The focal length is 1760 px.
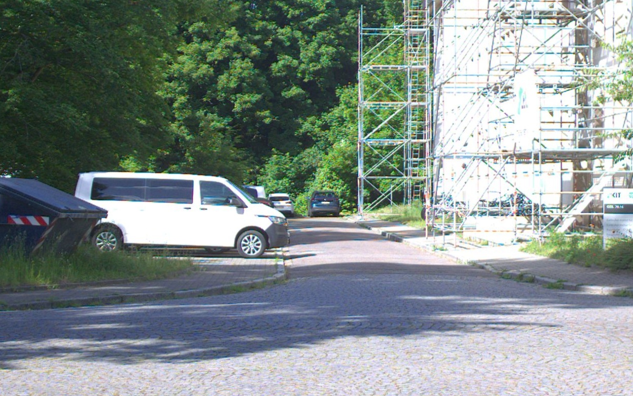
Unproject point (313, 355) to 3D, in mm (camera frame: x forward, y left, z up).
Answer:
(16381, 29, -1447)

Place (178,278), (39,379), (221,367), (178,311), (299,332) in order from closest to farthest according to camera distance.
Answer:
(39,379), (221,367), (299,332), (178,311), (178,278)

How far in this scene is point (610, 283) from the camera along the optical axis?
30235 millimetres

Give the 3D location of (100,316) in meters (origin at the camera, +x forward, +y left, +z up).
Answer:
(21.50, 2.62, -1.43)

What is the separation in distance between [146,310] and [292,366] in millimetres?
7591

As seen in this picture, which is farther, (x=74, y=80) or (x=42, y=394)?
(x=74, y=80)

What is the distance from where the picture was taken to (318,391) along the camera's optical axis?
43.9 feet

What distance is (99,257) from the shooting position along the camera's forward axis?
2943 cm

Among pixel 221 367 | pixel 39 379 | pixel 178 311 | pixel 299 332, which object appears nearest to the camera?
pixel 39 379

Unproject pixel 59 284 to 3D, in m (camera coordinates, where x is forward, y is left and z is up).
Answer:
(27.15, 3.93, -1.32)

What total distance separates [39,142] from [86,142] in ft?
11.6

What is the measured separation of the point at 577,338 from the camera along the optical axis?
59.5 feet

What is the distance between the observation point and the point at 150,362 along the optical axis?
51.6 ft

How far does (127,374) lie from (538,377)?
3404 millimetres

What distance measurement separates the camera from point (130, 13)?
58.6m

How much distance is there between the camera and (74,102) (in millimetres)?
58161

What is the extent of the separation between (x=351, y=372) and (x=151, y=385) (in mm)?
1999

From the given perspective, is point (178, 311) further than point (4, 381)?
Yes

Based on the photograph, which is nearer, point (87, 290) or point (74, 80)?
point (87, 290)

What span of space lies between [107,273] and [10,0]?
3559 cm

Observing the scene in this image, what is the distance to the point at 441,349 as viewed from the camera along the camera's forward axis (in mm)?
17009

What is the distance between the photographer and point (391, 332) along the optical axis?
18.7m

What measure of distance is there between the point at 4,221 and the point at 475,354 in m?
13.6
